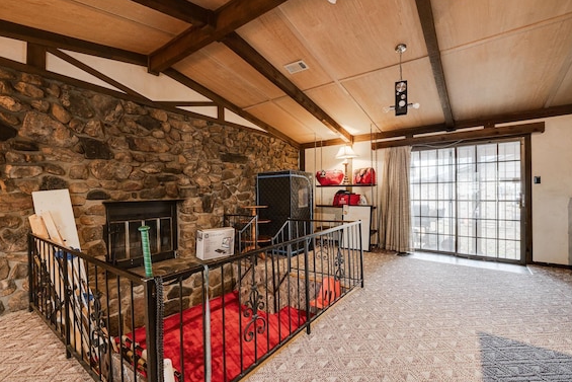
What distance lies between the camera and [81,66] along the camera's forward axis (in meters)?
3.00

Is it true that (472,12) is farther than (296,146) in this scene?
No

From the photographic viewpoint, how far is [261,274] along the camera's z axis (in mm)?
4155

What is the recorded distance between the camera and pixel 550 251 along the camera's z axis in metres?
4.52

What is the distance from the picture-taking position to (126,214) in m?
3.44

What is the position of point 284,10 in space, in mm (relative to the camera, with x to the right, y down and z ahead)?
(-18, -1865, 2808)

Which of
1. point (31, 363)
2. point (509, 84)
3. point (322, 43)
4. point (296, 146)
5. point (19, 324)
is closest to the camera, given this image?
point (31, 363)

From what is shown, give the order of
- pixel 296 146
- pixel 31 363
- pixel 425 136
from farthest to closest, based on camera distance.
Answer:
pixel 296 146
pixel 425 136
pixel 31 363

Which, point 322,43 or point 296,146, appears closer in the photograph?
point 322,43

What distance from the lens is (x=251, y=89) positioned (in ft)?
14.4

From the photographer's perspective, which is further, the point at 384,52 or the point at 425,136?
the point at 425,136

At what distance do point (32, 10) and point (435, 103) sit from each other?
5227mm

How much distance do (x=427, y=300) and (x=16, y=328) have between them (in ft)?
13.3

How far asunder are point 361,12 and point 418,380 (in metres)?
3.19

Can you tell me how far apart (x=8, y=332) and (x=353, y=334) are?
116 inches

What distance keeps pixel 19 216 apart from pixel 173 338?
1996mm

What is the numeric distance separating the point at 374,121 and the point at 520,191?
2.68 metres

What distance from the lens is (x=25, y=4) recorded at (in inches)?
91.1

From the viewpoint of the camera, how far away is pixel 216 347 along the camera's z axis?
270 centimetres

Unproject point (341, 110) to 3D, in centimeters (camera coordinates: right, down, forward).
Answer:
(100, -147, 503)

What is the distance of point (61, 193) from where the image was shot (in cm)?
281

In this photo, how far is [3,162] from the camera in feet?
8.12

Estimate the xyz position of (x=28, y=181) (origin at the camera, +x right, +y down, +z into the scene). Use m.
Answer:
(-2.60, -0.09, 2.62)
